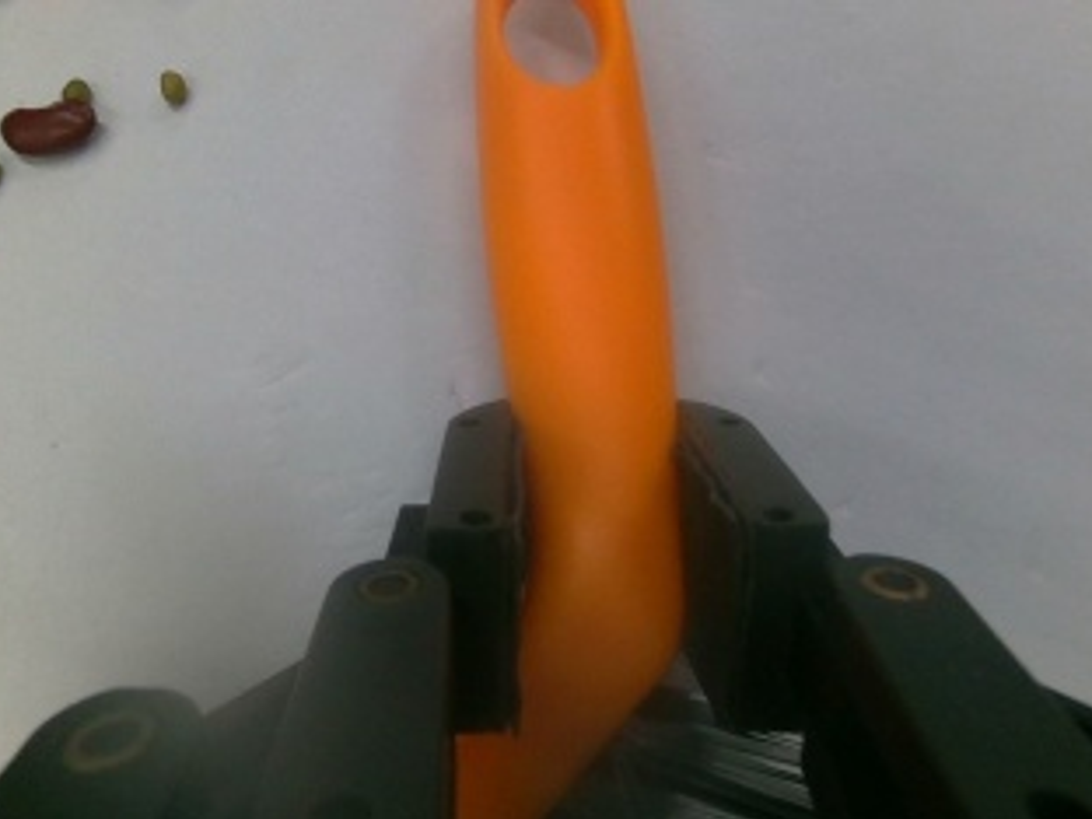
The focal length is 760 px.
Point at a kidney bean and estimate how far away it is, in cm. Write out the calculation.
Pixel: (47, 131)
Edges: (5, 137), (95, 122)
Span in pixels = sqrt((95 - 5)^2 + (137 - 122)^2) = 91 px
Actual span: about 1.5 cm
Distance = focal length * actual span / span in pixels = 760 * 1.5 / 91 = 12.5 cm
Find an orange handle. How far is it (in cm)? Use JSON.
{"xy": [565, 134], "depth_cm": 8.9}
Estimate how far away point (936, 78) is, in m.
0.12
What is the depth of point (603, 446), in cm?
8.3
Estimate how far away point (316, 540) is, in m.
0.11
